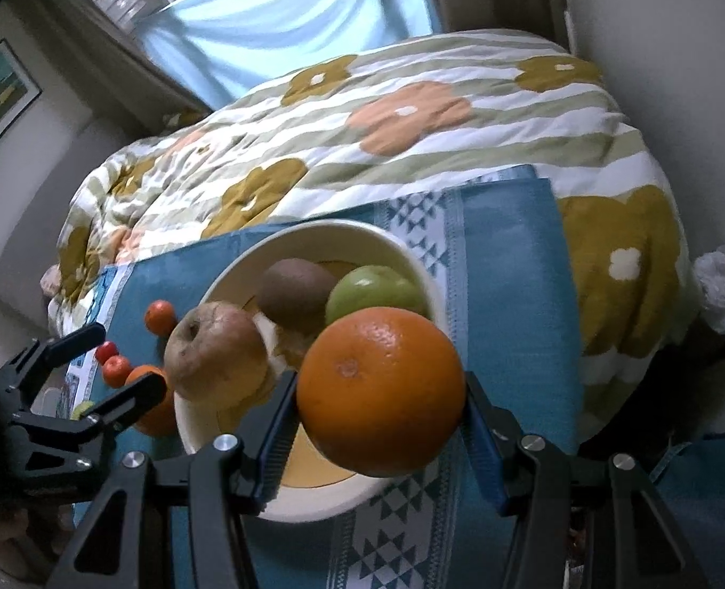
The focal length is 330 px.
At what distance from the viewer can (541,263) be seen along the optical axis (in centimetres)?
18.4

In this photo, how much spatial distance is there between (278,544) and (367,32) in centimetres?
156.5

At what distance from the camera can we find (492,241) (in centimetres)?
20.8

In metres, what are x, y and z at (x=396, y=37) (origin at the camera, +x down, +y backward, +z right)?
(-1.103, -1.073, 0.131)

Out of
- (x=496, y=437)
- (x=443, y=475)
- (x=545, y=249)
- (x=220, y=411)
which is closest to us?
(x=496, y=437)

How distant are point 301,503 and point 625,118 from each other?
75.5 cm

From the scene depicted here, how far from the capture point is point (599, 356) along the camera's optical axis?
1.102ft

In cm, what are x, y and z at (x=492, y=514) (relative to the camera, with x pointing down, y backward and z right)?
(11.5, -13.2, 6.7)

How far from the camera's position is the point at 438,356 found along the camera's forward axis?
0.094 m

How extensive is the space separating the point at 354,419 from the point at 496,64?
2.976ft

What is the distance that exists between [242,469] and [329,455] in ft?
0.111

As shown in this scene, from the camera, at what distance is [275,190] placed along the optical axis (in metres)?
0.673

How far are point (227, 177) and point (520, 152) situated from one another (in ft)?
2.414

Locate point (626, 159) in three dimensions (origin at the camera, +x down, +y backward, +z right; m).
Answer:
(-0.218, -0.360, 0.419)

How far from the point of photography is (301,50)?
3.758 ft

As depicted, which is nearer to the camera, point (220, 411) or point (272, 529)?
point (272, 529)

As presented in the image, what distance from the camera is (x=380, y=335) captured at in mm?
96

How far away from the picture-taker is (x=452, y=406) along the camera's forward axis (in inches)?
3.59

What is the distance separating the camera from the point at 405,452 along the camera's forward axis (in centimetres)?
8.7

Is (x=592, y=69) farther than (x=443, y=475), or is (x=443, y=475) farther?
(x=592, y=69)

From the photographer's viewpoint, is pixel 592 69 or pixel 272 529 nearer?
pixel 272 529

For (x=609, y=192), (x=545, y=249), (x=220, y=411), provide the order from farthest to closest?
(x=609, y=192), (x=220, y=411), (x=545, y=249)

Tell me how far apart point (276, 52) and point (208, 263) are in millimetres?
1370
